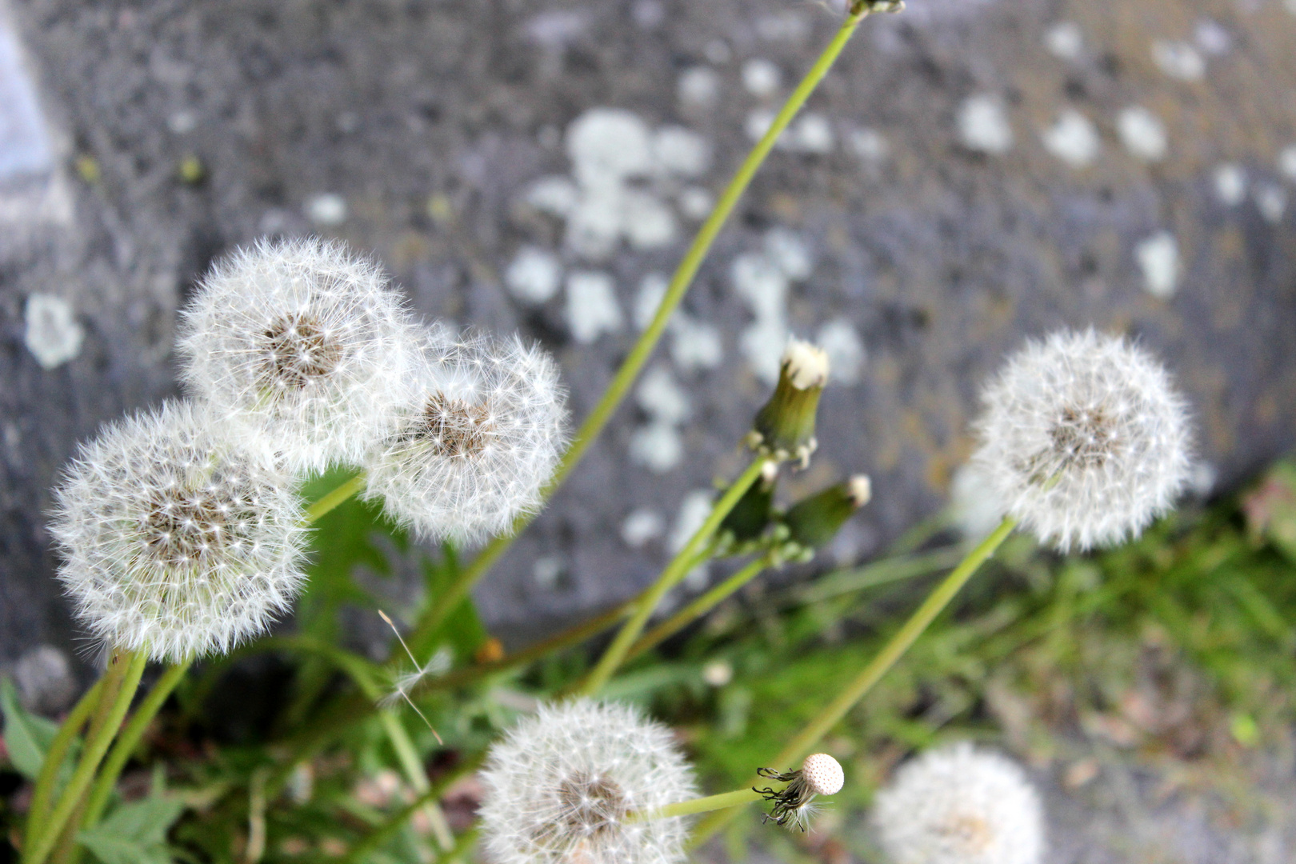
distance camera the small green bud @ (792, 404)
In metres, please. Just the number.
0.260

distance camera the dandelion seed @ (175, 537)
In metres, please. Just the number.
0.224

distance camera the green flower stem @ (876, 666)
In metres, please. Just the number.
0.257

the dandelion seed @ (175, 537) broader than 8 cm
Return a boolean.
False

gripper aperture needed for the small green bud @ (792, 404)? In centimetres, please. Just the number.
0.9

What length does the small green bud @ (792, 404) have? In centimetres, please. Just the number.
2.2

